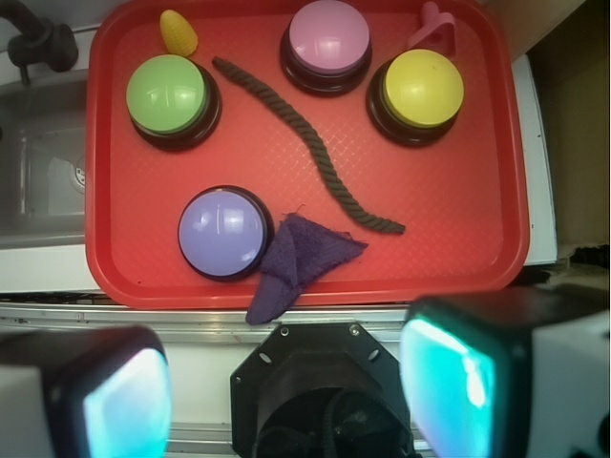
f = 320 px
Q: What is the distance between the camera and the spot at [152, 199]? Roughly is fine.
A: Depth: 12 inches.
Q: depth of the spot at [250, 28]
Roughly is fine.
A: The camera is 12 inches from the spot at [250, 28].
Q: What's the depth to the spot at [20, 158]? Roughly is fine.
A: It's about 12 inches away.
Q: Please report the distance between the lens and the spot at [37, 147]. Roughly is fine.
A: It's 12 inches away.
Q: what depth is the spot at [351, 299] at
Roughly is fine.
A: Approximately 11 inches.
Q: What distance separates the spot at [481, 176] from the camera? Roughly is fine.
A: About 12 inches.
Q: Camera distance of the spot at [581, 239]? Roughly is fine.
A: Its depth is about 11 inches.
Q: How far apart, point to point, are the spot at [581, 239] and the spot at [152, 199]? Roughly is fine.
A: I'd say 16 inches.
